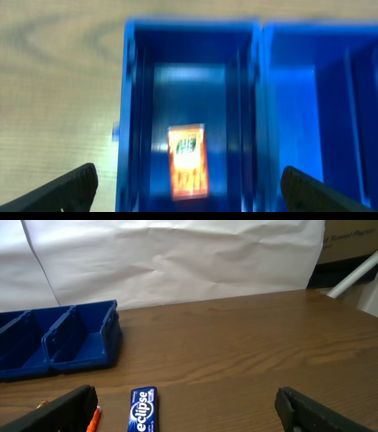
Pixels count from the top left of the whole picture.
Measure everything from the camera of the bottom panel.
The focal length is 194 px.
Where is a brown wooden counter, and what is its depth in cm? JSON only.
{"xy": [248, 355], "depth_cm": 38.0}
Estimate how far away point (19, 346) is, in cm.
39.2
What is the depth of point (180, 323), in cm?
50.8
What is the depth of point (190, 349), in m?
0.41
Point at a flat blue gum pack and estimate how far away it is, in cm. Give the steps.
Pixel: (141, 411)
Edges: (130, 409), (156, 409)
Size in the image = 156 - 130 = 26 px
True size ≈ 3.5 cm
Depth = focal length × true size / size in the image = 194 × 3.5 / 26 = 26.1 cm
